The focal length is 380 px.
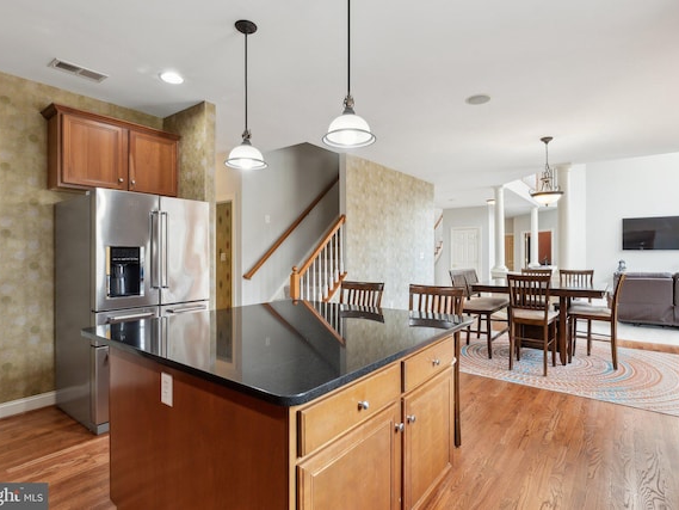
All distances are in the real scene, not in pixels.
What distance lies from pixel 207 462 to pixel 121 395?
2.23ft

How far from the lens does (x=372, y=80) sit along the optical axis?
117 inches

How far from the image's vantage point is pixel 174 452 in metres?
1.38

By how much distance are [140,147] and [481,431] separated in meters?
3.53

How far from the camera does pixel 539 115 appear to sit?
370 centimetres

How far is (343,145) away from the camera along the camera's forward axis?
6.97 feet

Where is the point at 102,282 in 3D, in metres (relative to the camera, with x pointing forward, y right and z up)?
(2.71, -1.66, -0.19)

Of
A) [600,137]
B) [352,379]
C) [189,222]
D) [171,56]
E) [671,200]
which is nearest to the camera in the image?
[352,379]

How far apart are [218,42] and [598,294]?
389 cm

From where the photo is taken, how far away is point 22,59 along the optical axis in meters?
2.68

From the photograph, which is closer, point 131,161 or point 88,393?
point 88,393

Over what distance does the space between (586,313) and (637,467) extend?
219 cm

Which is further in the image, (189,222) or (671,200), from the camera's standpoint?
(671,200)

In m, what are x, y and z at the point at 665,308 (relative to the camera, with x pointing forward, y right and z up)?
(5.88, 5.10, -0.84)

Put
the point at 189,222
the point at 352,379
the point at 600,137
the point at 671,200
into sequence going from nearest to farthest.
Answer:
the point at 352,379, the point at 189,222, the point at 600,137, the point at 671,200

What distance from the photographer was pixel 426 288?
2.64 metres

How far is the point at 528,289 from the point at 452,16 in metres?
2.72

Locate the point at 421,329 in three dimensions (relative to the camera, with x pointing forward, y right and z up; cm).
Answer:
(178, 39, -35)

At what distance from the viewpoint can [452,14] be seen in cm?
216

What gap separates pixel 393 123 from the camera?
397 cm

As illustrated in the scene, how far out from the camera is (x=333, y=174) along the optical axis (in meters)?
6.85

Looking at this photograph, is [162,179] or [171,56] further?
[162,179]

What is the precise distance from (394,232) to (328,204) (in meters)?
1.23
